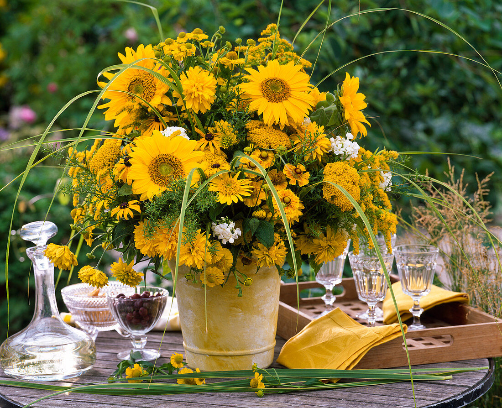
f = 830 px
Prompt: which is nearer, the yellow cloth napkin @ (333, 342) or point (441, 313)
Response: yellow cloth napkin @ (333, 342)

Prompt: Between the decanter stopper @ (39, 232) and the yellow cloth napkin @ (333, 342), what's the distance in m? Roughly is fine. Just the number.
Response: 0.5

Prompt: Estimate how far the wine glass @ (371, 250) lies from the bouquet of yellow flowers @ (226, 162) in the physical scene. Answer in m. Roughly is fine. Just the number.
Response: 0.3

